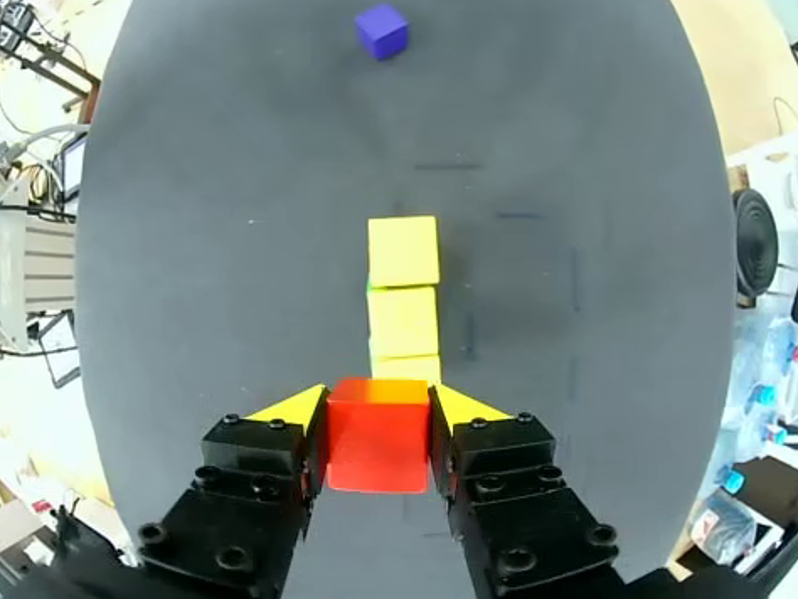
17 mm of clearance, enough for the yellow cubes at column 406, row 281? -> No.
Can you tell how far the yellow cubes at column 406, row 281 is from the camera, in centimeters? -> It's roughly 15.6 cm from the lens.
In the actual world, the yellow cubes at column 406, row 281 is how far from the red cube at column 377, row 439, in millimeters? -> Best guess: 77 mm.
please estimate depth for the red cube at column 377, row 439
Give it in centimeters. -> 9.2 cm or so.
